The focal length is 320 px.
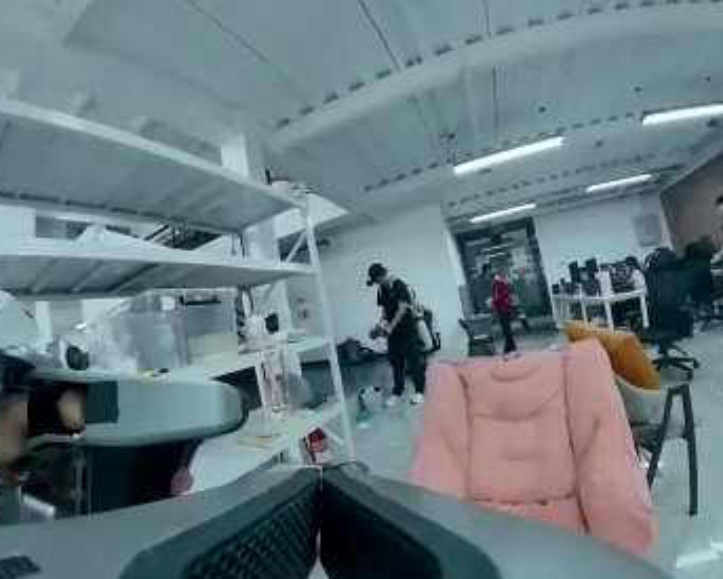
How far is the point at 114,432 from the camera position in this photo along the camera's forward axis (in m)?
0.105

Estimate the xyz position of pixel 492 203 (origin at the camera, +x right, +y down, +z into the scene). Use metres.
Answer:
(2.299, -1.519, 5.415)

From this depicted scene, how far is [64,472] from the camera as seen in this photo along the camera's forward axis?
0.357 feet

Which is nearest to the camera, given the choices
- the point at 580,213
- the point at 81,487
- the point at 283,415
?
the point at 81,487

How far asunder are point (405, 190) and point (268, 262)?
3.426 meters

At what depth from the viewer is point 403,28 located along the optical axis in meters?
1.857

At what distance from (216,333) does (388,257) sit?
453.8cm

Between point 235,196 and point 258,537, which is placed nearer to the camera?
point 258,537

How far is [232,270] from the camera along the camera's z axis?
135.6cm

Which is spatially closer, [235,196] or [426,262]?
[235,196]

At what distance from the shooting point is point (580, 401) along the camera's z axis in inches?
35.01

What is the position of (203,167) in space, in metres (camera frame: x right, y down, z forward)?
(-0.665, -0.536, 1.227)

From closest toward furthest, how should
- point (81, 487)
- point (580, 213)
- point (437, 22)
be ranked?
1. point (81, 487)
2. point (437, 22)
3. point (580, 213)

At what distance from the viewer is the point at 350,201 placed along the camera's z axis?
4474mm

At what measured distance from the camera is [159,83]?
5.363ft

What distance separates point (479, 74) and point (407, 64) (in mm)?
701

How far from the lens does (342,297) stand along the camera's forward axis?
5.716 metres

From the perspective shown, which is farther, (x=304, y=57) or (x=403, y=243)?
(x=403, y=243)

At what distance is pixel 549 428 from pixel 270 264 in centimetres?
134.3

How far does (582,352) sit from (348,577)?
118.6 centimetres

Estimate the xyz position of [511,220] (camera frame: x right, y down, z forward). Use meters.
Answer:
(2.654, -1.240, 5.438)

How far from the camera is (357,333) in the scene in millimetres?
5651

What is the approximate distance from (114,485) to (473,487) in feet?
3.543
